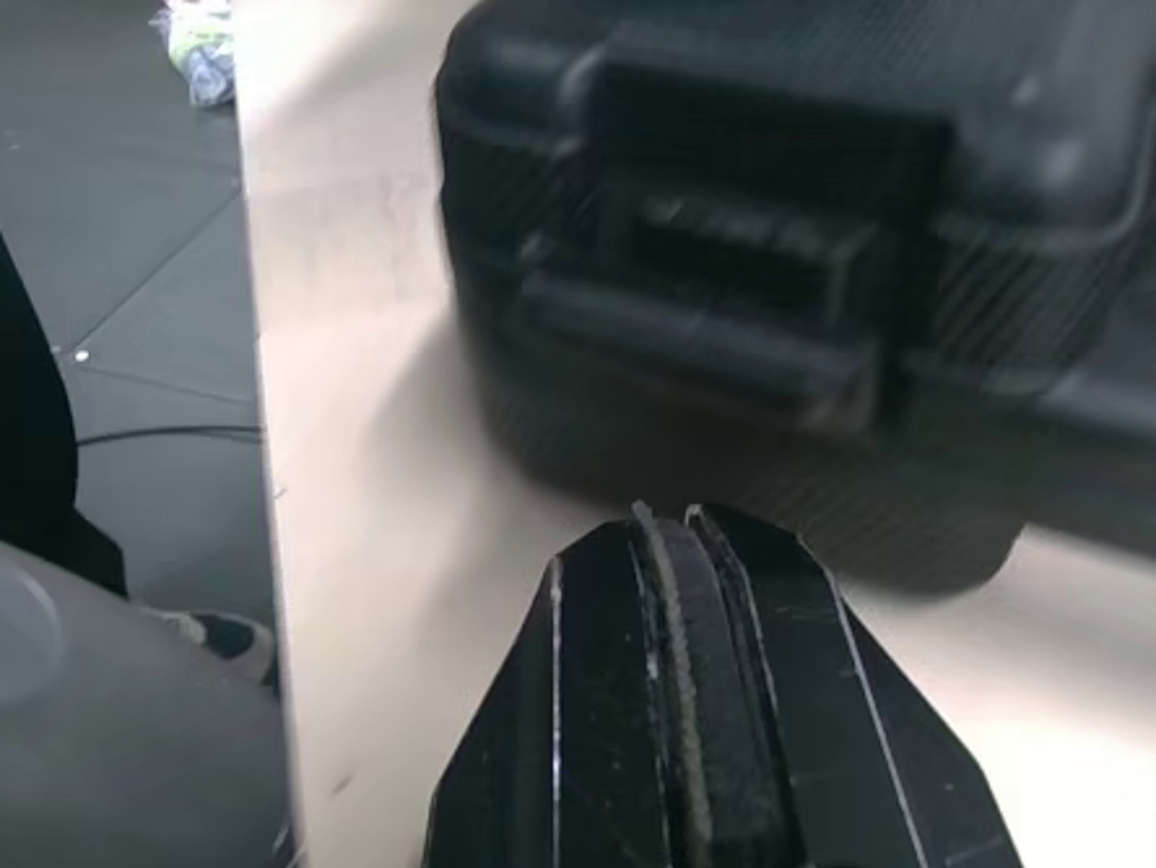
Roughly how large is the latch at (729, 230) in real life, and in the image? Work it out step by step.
Real size ~ 3.0 cm
Opposite edges: (684, 394), (769, 88)
Size in pixels = sqrt((769 - 684)**2 + (394 - 88)**2) = 318 px
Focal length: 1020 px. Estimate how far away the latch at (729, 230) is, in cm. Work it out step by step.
Depth = focal length * real size / size in pixels = 1020 * 3.0 / 318 = 9.6 cm
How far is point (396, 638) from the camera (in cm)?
11.8
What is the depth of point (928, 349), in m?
0.088
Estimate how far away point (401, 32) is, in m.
0.248
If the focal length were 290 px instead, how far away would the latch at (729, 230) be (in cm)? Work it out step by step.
Depth = focal length * real size / size in pixels = 290 * 3.0 / 318 = 2.7 cm
